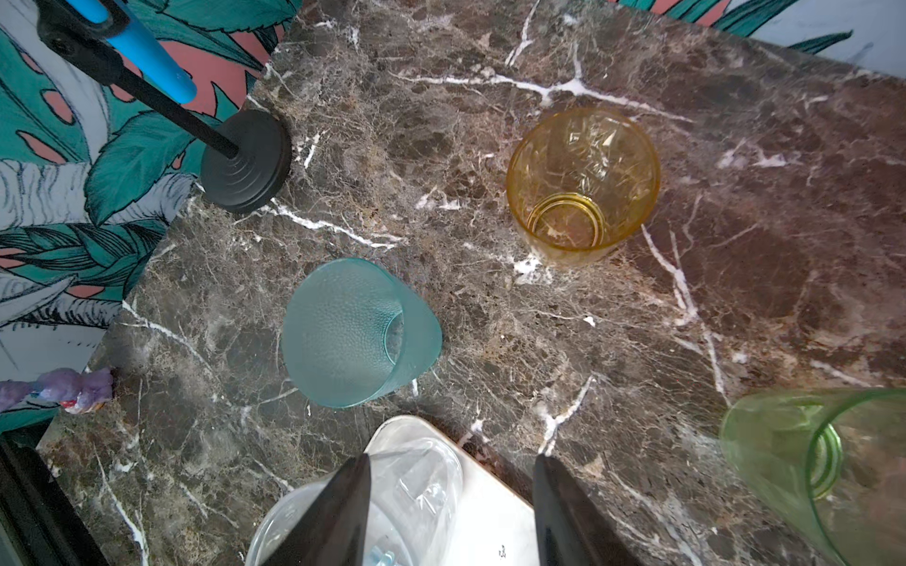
Question: Seen from the reverse side of a transparent slide of this photo, which side of the tall green tumbler at (813, 446) is the amber tumbler at (580, 195) on: right or left?
Answer: right

Question: Suppose a light puff of air blows the amber tumbler at (580, 195) slightly toward the camera's left. Do the amber tumbler at (580, 195) and the tall green tumbler at (813, 446) end up further apart or closer together?
Answer: further apart

